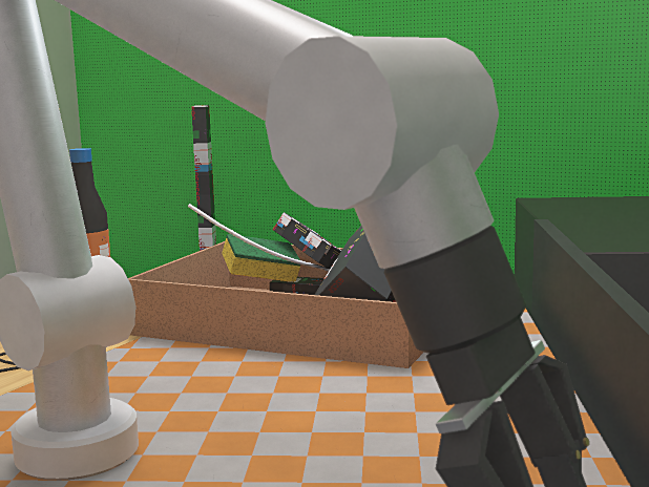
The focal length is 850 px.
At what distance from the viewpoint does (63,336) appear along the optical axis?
2.275 feet

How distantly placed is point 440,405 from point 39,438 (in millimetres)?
382

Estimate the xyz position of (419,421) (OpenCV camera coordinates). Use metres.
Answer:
(0.091, 0.171, 0.815)

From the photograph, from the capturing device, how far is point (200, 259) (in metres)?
1.247

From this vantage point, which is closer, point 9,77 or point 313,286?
point 9,77

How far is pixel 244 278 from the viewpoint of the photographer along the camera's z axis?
1320 mm

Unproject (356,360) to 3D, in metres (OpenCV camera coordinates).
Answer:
(0.037, 0.136, 0.981)

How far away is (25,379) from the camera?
95.5 centimetres

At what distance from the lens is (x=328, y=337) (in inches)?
38.99

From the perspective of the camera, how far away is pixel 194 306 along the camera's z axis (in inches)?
41.61

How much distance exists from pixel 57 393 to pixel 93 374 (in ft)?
0.110

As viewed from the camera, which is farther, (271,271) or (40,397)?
(271,271)

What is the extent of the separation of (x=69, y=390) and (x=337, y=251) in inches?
20.11

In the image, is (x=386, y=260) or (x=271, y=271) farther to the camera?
(x=271, y=271)

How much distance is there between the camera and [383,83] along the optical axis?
14.77 inches

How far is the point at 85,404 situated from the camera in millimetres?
728

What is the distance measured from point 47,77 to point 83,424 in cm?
29.9
